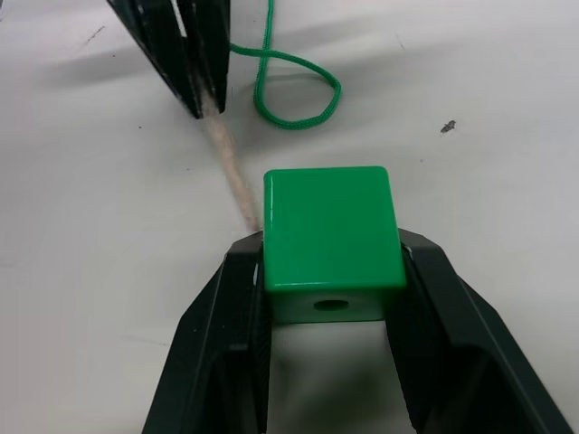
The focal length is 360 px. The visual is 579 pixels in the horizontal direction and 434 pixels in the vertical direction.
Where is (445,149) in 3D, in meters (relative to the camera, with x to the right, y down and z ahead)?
(0.051, -0.021, 0.116)

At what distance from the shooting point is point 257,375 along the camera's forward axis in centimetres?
6.2

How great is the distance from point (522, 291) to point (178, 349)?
0.282 ft

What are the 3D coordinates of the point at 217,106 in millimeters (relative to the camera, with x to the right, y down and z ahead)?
(-21, -31, 102)

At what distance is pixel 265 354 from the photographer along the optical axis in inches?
2.86

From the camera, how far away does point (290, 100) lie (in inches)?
5.04

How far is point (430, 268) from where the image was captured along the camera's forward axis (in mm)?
70

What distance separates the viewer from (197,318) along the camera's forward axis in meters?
0.065

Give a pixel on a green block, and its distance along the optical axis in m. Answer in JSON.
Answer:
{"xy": [330, 231], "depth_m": 0.069}

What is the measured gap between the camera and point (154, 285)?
9.6 cm

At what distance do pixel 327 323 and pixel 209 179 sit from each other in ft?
0.186

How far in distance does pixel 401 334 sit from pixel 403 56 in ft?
0.361

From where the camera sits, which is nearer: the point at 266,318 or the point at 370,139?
the point at 266,318

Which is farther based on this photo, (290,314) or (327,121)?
(327,121)

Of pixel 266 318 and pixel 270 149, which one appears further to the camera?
pixel 270 149

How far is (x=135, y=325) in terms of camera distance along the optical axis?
9.1cm

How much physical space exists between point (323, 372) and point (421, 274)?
0.110 ft

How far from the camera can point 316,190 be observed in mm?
73
